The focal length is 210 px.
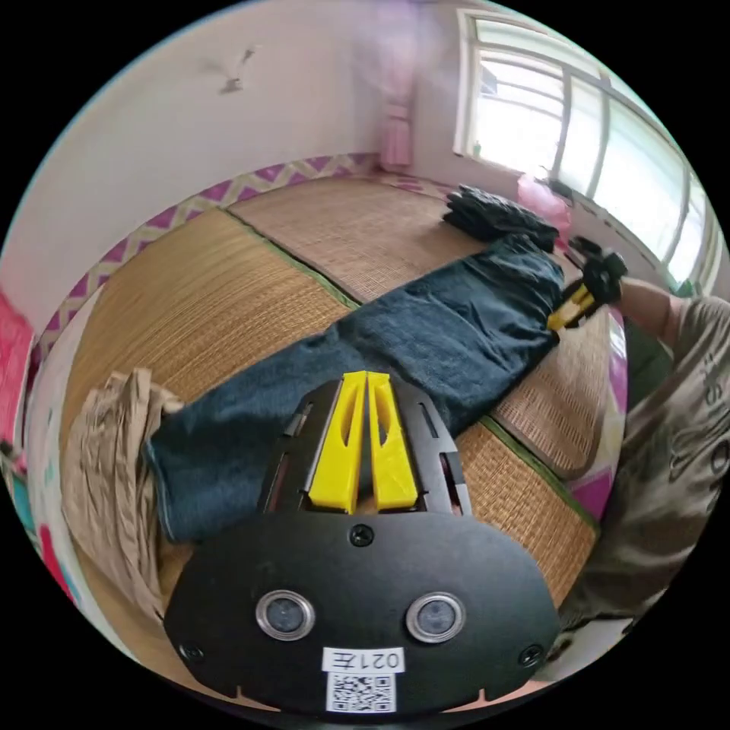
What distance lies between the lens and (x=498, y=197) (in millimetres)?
638

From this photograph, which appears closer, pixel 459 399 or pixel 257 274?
pixel 459 399

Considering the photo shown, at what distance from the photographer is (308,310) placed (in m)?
0.431

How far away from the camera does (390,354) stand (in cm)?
35.3

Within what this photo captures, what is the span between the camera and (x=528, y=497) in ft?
0.766

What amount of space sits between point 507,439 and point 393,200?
4.173 ft

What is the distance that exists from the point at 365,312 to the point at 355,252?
298mm

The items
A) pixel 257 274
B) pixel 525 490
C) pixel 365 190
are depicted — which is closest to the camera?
pixel 525 490

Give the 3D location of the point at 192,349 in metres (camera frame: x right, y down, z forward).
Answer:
(-0.384, -0.049, 0.378)

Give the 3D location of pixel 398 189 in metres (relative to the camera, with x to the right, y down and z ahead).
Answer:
(0.222, -1.266, 1.167)

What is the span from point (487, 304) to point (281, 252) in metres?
0.615

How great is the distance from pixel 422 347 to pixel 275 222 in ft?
2.980

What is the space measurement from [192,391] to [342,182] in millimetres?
1832

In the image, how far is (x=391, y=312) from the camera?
41.1 centimetres

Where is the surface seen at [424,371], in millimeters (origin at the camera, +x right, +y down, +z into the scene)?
(94, 0, 340)

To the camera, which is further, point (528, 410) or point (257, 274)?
point (257, 274)

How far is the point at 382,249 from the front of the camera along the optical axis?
598 mm

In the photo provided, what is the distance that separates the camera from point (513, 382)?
342mm

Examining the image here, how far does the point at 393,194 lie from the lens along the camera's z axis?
3.525ft

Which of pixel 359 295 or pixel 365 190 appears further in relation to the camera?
pixel 365 190

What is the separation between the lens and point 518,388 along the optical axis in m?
0.341

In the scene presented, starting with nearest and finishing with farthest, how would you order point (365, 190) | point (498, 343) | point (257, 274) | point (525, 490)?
point (525, 490) < point (498, 343) < point (257, 274) < point (365, 190)

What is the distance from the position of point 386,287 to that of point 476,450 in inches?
15.44
